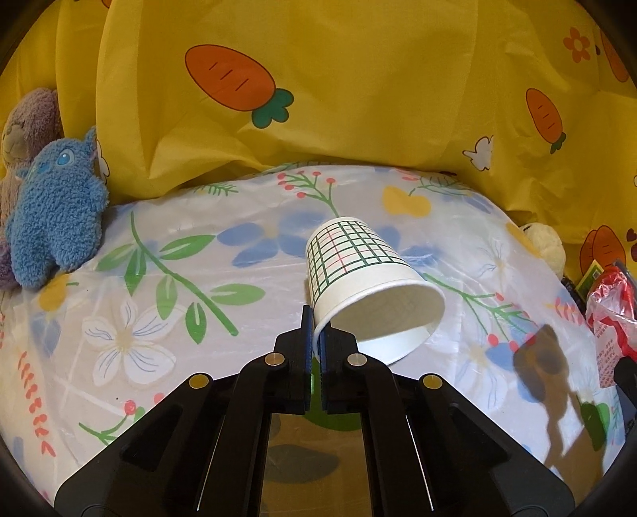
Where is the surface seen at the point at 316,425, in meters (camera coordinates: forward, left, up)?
(0.113, -0.001, -0.098)

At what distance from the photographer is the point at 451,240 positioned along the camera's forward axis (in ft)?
0.742

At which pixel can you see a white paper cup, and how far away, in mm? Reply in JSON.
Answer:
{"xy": [370, 286], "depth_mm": 93}

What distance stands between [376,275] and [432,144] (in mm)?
257

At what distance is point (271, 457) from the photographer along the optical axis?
3.78 inches

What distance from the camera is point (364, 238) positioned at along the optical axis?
13.0cm

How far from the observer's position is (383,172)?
0.305 meters

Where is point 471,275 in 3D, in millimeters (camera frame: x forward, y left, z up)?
(195, -148, -21)

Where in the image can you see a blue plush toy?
(56, 214)

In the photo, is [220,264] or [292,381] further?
[220,264]

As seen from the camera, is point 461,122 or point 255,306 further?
point 461,122

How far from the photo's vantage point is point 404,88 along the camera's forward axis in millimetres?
215

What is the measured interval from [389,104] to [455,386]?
0.946 feet

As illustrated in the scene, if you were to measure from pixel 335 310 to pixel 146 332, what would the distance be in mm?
152

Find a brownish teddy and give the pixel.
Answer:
(24, 123)

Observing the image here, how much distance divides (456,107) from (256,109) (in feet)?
0.837

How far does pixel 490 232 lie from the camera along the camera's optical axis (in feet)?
0.769

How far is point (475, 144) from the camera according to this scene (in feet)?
0.791

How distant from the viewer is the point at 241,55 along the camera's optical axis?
0.720 ft
